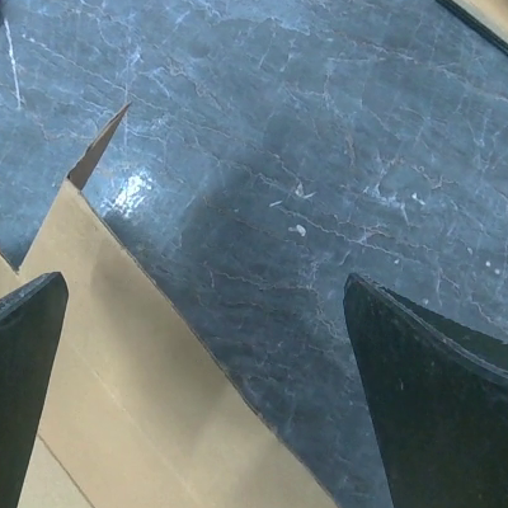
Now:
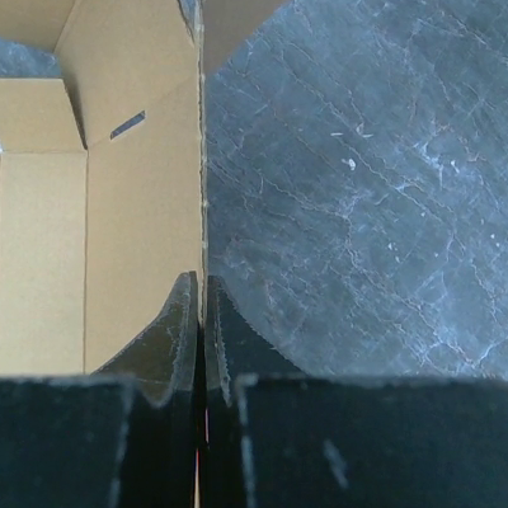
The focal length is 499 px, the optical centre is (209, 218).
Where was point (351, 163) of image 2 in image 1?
[299, 229]
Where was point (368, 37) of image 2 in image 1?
[281, 94]
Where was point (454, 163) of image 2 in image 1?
[416, 196]
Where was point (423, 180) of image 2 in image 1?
[386, 225]
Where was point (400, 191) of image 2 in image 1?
[363, 243]
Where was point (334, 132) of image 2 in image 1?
[273, 202]
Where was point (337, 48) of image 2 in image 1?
[251, 117]
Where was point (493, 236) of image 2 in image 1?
[489, 264]
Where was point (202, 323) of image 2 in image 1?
on the gripper
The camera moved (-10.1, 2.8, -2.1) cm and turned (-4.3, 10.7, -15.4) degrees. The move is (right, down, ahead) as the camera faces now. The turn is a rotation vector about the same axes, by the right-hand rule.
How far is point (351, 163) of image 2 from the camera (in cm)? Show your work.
Match in image 1: (299, 229)
Lens distortion: small
With the camera's turn undone = (299, 229) rotated by (4.3, -10.7, 15.4) degrees = (205, 203)
Disparity in x = 205 - 351 = -146 px
Pixels from centre = 205 - 209 = -4 px
Depth = (focal length * move right - pixels from centre * move ahead) / disparity = (499 * (-10.1) - (-4) * (-2.1)) / (-146) = (-5039.9 - 8.4) / (-146) = -5048.3 / (-146) = 34.6 cm
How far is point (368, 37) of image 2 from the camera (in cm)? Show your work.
Match in image 1: (281, 94)
Lens distortion: small
With the camera's turn undone = (281, 94) rotated by (4.3, -10.7, 15.4) degrees = (224, 67)
Disparity in x = 224 - 368 = -144 px
Pixels from centre = 224 - 209 = 15 px
Depth = (focal length * move right - pixels from centre * move ahead) / disparity = (499 * (-10.1) - 15 * (-2.1)) / (-144) = (-5039.9 - (-31.5)) / (-144) = -5008.4 / (-144) = 34.8 cm
